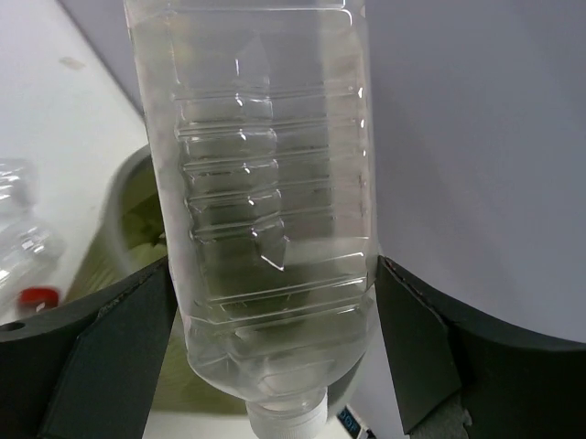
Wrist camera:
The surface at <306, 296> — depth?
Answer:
about 137 mm
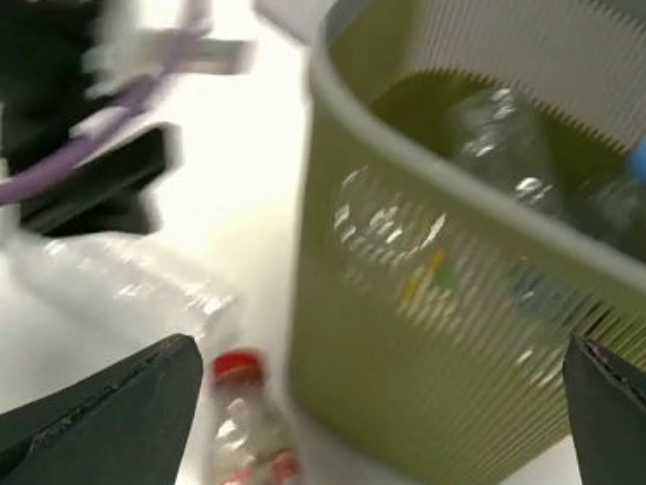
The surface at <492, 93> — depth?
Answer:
about 480 mm
